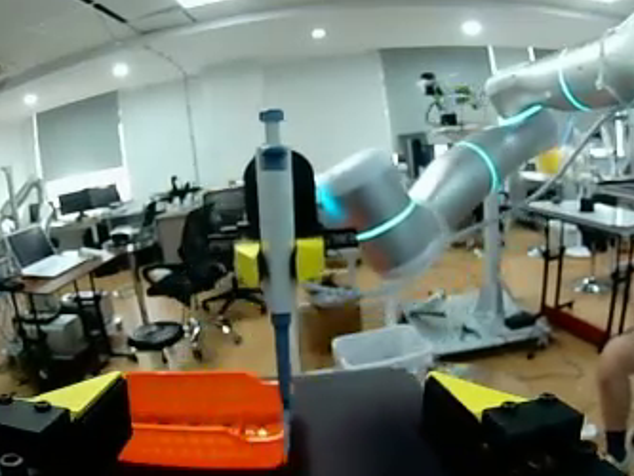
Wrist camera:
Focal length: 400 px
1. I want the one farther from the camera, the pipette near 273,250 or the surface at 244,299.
the surface at 244,299
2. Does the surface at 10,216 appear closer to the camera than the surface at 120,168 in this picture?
yes
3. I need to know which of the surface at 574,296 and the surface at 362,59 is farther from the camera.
the surface at 362,59
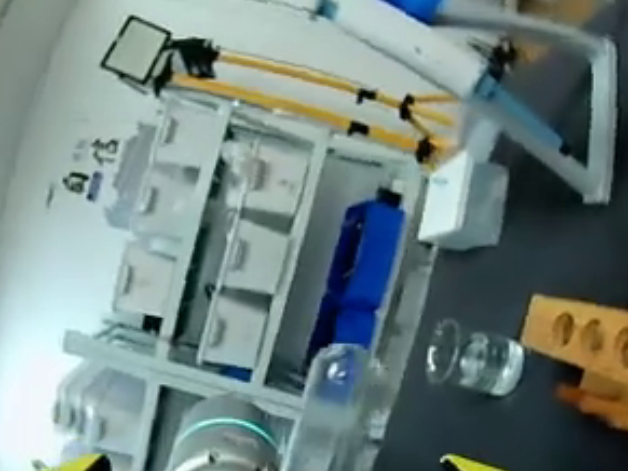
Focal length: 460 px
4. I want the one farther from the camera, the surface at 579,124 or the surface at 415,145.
the surface at 415,145
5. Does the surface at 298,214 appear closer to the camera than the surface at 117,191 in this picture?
yes
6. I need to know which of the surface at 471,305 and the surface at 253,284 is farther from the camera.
the surface at 253,284
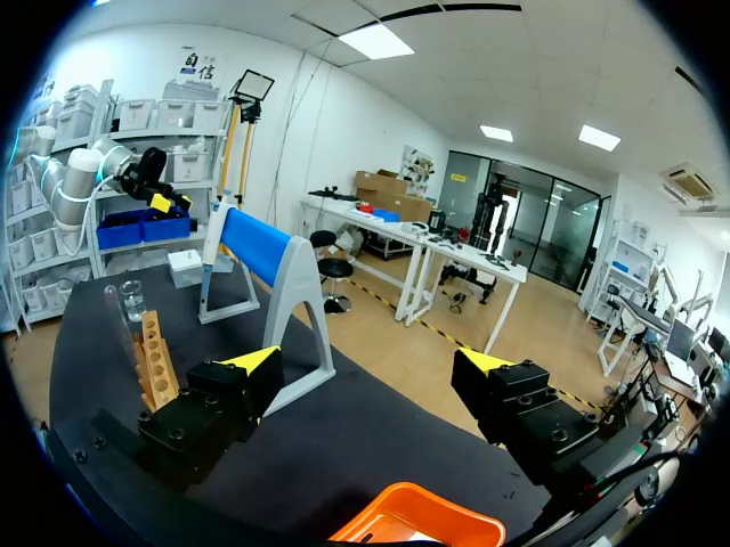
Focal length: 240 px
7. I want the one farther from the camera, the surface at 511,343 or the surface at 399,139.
the surface at 399,139
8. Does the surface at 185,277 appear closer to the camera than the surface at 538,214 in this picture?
yes
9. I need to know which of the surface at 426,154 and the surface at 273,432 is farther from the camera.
the surface at 426,154
